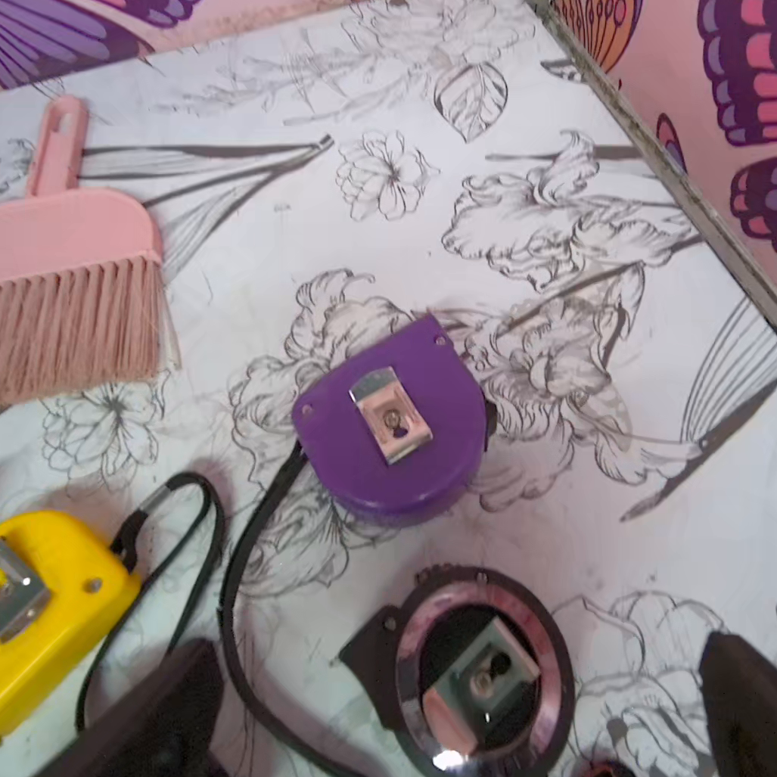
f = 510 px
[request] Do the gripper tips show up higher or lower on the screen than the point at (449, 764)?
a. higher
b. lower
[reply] a
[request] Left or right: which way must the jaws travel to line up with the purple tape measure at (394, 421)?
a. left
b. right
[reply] a
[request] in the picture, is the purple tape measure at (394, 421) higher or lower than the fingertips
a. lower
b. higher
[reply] b
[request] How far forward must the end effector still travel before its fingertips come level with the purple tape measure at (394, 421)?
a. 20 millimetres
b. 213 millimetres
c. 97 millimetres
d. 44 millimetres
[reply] c
